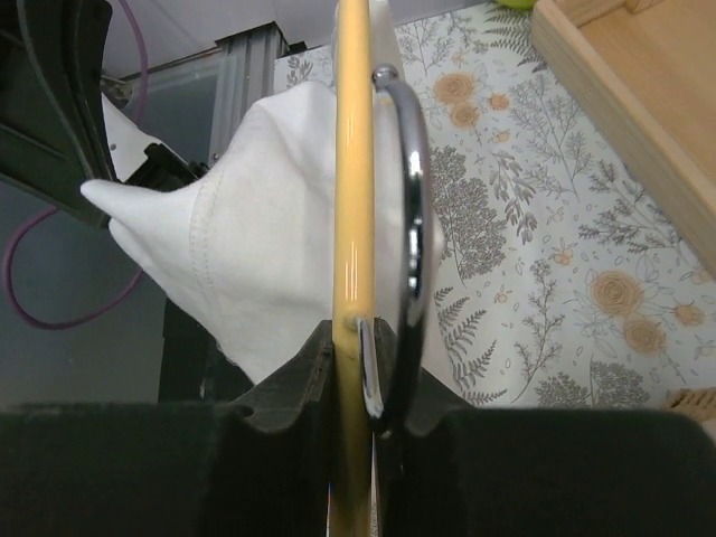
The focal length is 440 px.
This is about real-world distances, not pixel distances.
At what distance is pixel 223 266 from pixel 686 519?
178mm

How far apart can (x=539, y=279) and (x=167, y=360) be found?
0.395m

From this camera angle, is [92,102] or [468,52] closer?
[92,102]

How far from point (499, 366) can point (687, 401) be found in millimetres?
133

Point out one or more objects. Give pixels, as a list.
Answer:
- yellow hanger [349,168]

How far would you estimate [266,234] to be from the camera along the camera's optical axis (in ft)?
0.621

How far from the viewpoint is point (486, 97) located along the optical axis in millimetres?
479

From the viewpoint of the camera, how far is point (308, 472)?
0.066 metres

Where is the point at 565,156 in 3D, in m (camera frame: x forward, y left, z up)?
(0.431, -0.204, 0.116)

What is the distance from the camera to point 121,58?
0.649 metres

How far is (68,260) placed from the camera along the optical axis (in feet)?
1.902

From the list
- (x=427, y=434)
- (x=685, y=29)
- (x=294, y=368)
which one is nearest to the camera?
(x=427, y=434)

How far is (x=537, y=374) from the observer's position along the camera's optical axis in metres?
0.372

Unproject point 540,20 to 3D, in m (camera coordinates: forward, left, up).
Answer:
(0.443, -0.186, 0.257)

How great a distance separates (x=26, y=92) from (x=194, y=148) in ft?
1.277

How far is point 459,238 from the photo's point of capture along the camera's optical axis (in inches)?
17.04

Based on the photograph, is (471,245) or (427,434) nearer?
(427,434)

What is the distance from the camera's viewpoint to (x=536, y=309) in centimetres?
39.0
